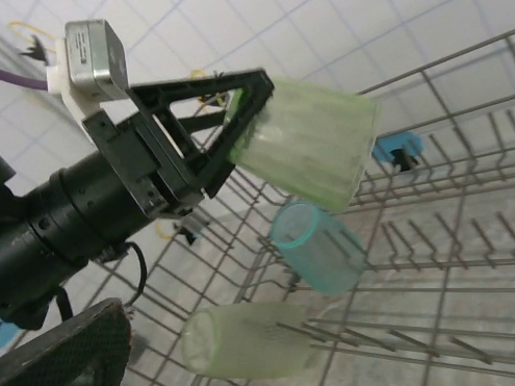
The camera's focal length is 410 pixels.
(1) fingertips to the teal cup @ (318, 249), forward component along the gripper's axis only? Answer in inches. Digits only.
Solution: 10.2
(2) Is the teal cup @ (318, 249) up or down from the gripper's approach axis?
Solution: down
